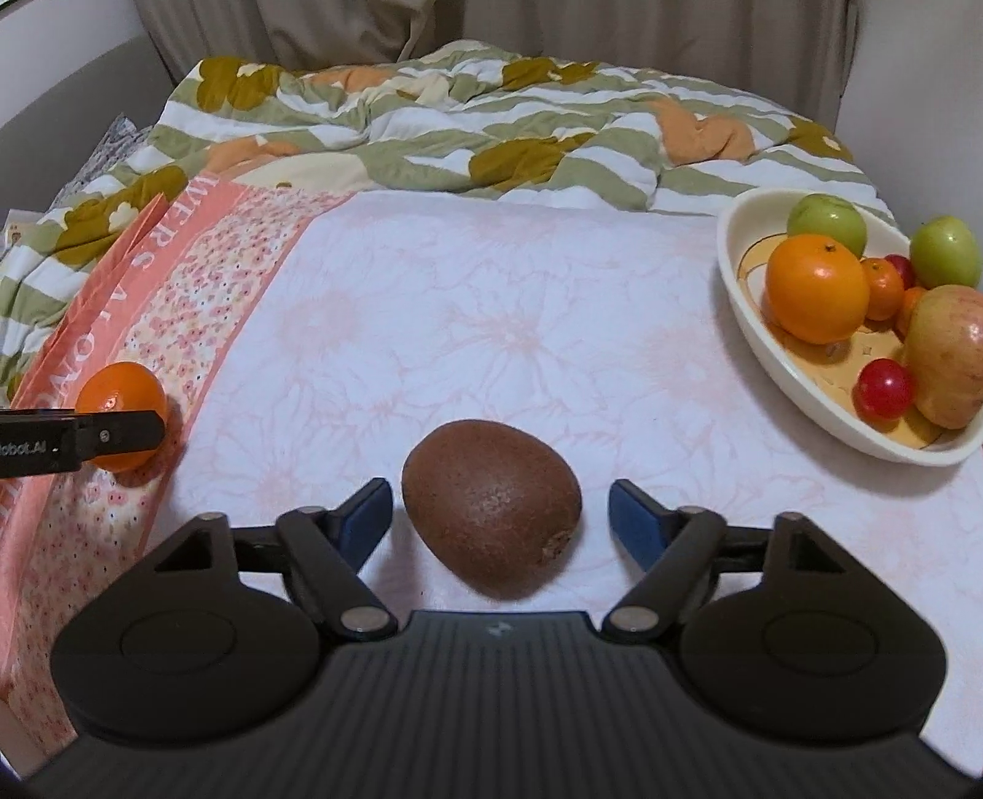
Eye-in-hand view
- Tell me how far into the scene the brown kiwi sits, measured from the camera. A rough figure will do.
- 12 cm.
- width of the brown kiwi? A rough figure will do.
- 5 cm.
- How far from the camera would you say the cream oval bowl is? A rough figure will do.
- 18 cm.
